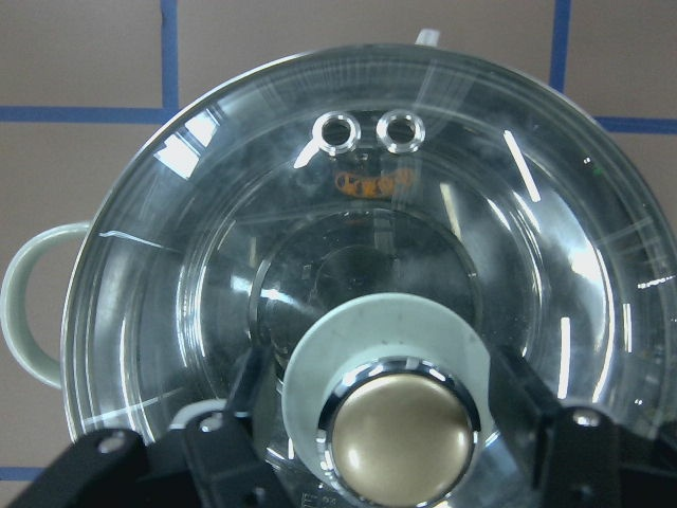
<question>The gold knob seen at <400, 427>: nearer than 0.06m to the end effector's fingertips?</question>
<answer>yes</answer>
